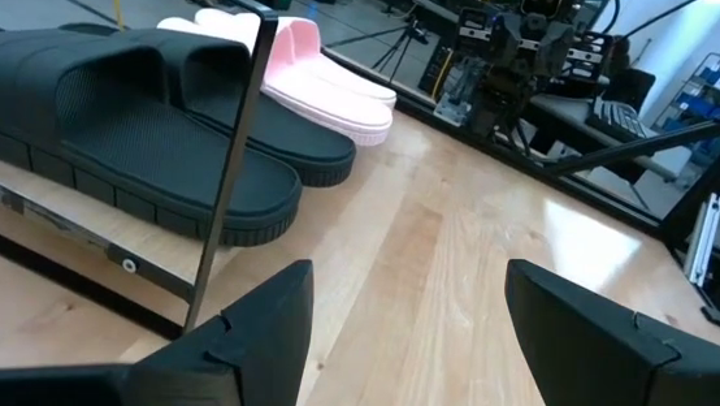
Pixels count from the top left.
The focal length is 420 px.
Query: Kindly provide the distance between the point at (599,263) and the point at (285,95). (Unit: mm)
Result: About 397mm.
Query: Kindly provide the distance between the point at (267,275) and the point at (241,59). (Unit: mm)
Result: About 190mm.
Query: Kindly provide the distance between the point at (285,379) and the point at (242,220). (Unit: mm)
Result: About 170mm.
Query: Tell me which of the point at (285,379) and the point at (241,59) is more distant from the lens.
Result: The point at (241,59).
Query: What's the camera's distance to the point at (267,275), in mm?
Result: About 273mm.
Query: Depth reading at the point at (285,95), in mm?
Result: About 381mm.
